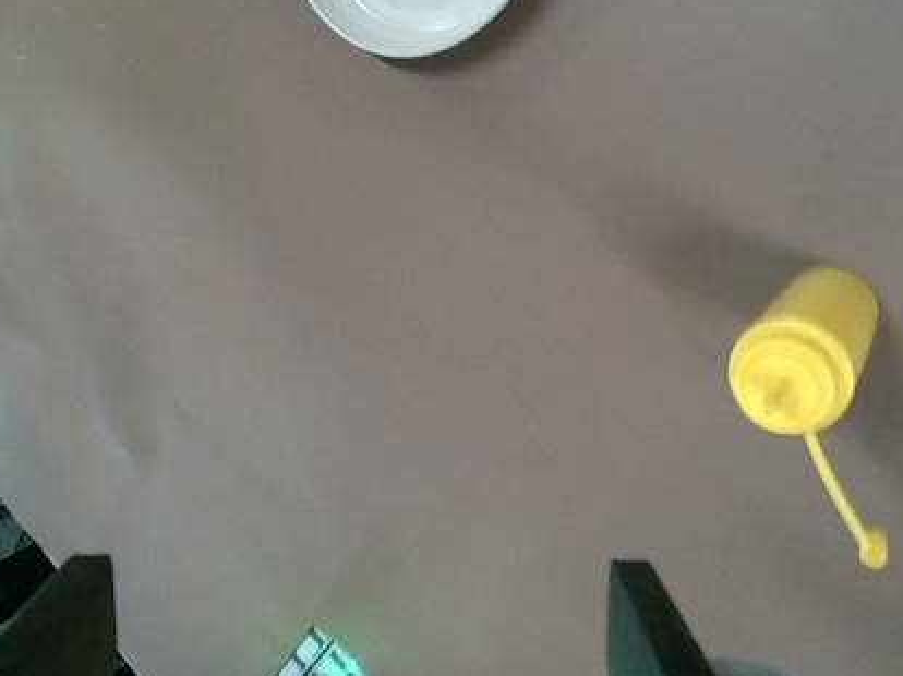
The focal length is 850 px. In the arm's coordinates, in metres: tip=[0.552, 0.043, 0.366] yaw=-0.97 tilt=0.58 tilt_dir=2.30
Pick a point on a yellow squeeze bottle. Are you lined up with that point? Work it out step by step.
Yellow squeeze bottle: pixel (799, 360)
Spot straight below the gripper: (760, 272)
Gap right in the image ≈ 0.044 m
Gap up in the image ≈ -0.007 m
Image right, in the arm's axes = (cos(yaw), sin(yaw)) = (cos(-0.97), sin(-0.97)) = (0.565, -0.825)
Image up, in the arm's axes = (-sin(yaw), cos(yaw)) = (0.825, 0.565)
Move = gap right * image right + gap up * image up = 0.044 * (0.565, -0.825) + (-0.007) * (0.825, 0.565) = (0.019, -0.040) m
Goal = tip + move = (0.552, 0.043) + (0.019, -0.040) = (0.571, 0.003) m
Distance to move = sqrt(0.019^2 + (-0.040)^2) = 0.044 m
Lined up (within 0.02 m)? 0.044 >= 0.02, so no
